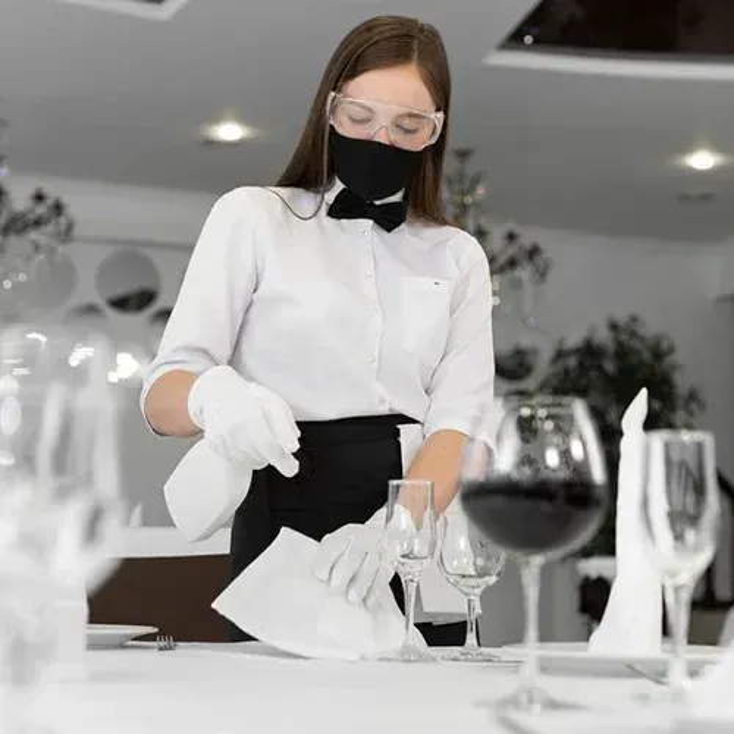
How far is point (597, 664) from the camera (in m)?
1.820
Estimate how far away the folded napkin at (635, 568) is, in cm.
194.3
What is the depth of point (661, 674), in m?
1.805
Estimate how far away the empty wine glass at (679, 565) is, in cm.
160.6
